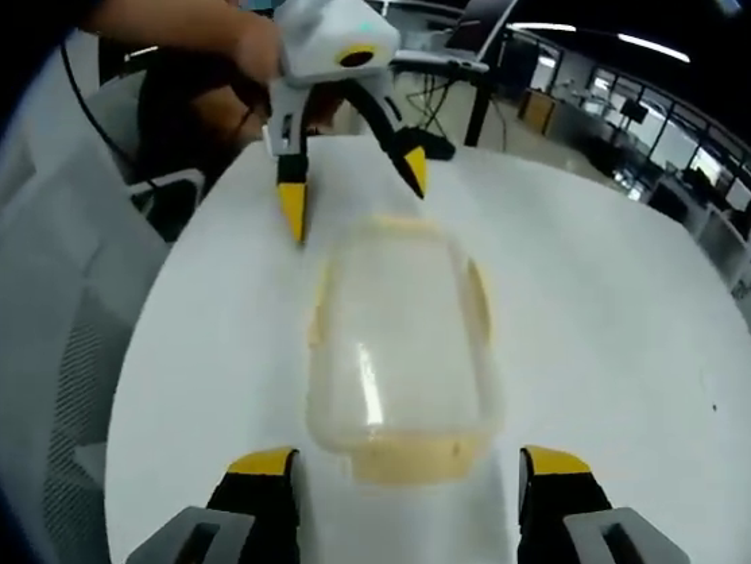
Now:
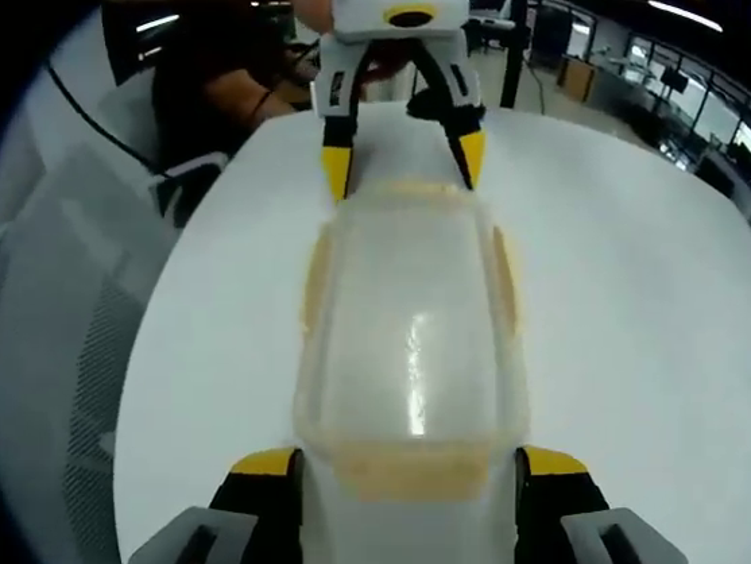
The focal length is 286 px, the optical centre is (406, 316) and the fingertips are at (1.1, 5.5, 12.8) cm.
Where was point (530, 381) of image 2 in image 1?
[503, 383]
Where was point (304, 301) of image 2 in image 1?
[314, 319]
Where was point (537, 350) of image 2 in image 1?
[507, 358]
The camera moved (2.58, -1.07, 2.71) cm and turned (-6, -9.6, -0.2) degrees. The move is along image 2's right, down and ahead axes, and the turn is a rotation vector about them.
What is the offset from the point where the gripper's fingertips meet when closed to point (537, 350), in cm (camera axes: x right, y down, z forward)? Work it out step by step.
In image 1: (507, 358)
Lens distortion: too large to triangulate
Depth ≈ 14.7 cm
Right of the camera ≈ 7.3 cm
Down from the camera ≈ 1.9 cm
Offset = (right, down, depth) - fingertips = (7.3, 1.9, 14.7) - (1.1, 5.5, 12.8) = (6.2, -3.6, 1.9) cm
Between the fingers? no
